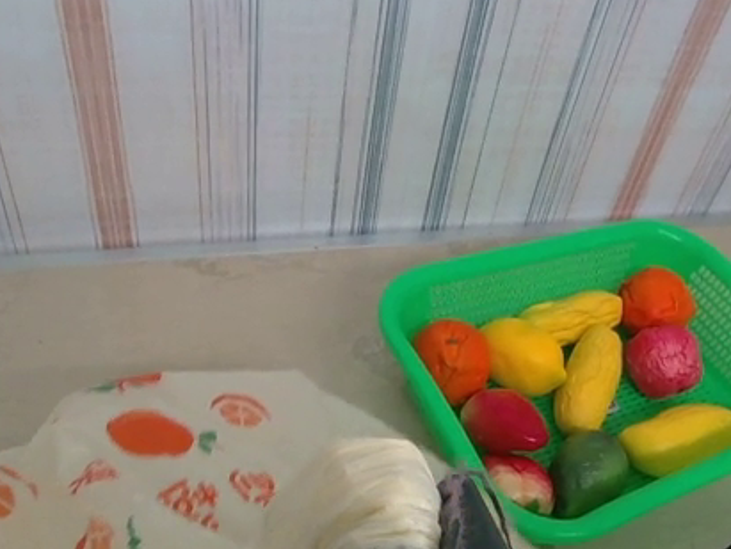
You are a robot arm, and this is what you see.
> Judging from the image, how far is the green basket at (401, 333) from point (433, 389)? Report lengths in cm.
Roughly 5.9 cm.
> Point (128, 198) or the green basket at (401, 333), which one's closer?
The green basket at (401, 333).
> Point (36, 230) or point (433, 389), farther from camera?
Point (36, 230).
